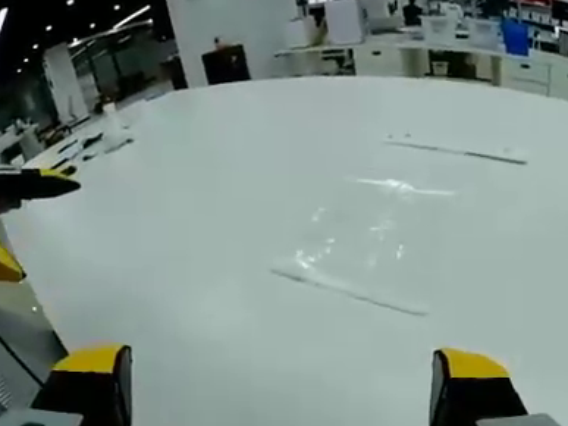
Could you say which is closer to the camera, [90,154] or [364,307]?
[364,307]

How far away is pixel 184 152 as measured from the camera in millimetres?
693

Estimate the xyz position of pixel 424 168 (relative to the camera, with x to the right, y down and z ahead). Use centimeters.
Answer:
(22.5, -7.0, 45.5)

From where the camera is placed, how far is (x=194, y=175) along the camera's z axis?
570 mm

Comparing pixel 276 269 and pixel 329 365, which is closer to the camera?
pixel 329 365

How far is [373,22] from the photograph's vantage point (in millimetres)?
3021

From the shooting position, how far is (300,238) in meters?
0.37

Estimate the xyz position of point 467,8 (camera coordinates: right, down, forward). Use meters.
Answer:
(3.458, -3.769, 4.063)

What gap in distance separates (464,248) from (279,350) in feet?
0.73

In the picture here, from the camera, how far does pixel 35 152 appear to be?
337.0 cm

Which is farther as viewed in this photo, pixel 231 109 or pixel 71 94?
pixel 71 94

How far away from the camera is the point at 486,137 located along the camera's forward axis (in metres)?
0.51

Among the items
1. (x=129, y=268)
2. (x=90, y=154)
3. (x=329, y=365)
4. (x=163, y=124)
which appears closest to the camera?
(x=329, y=365)

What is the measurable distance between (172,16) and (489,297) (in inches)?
132.01

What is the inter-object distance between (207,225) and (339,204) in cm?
18.5

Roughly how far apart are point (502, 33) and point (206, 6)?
2.52 m

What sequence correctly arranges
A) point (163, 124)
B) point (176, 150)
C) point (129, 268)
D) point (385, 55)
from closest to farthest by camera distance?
1. point (129, 268)
2. point (176, 150)
3. point (163, 124)
4. point (385, 55)

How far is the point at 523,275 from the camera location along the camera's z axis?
248 millimetres

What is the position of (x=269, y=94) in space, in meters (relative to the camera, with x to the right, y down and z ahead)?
(-0.052, -0.421, 1.046)

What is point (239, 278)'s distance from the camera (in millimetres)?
330

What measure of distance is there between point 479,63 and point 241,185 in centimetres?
439.6

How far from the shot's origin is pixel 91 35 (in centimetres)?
400.8

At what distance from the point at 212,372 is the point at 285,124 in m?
0.61
